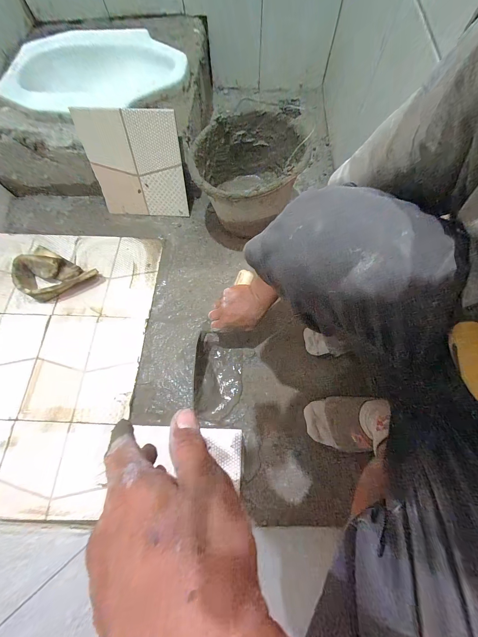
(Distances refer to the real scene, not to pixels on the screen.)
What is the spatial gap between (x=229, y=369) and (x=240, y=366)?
1.13 inches

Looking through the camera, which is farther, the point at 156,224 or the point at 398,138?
the point at 156,224

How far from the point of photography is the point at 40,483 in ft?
1.592

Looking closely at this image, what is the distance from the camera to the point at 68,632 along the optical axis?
0.245 metres

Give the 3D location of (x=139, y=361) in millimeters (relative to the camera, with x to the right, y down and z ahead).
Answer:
(-240, 105, 571)

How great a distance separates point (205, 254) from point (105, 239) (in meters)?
0.295

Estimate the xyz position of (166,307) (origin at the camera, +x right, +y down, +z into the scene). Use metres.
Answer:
(-0.192, -0.028, 0.625)

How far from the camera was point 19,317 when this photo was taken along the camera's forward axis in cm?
61.4

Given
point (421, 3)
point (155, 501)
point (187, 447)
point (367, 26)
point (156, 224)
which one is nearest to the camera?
point (155, 501)

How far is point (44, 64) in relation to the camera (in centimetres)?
78.5

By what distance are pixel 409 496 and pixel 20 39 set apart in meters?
1.630

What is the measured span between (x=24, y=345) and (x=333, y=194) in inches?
29.20

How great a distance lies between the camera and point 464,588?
0.151m

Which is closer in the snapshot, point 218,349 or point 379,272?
point 379,272

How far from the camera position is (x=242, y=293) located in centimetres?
45.6

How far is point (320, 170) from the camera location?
79.3 centimetres

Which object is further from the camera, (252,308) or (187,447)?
(252,308)

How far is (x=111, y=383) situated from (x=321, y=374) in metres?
0.485

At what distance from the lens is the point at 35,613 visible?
0.269 metres

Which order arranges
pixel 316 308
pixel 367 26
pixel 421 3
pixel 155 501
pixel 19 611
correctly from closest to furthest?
pixel 155 501 < pixel 316 308 < pixel 19 611 < pixel 421 3 < pixel 367 26

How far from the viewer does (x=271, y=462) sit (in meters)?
0.492

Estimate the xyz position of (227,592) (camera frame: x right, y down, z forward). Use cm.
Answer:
(-0.4, 9.9, 8.5)

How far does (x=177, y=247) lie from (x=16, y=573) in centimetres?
67.9
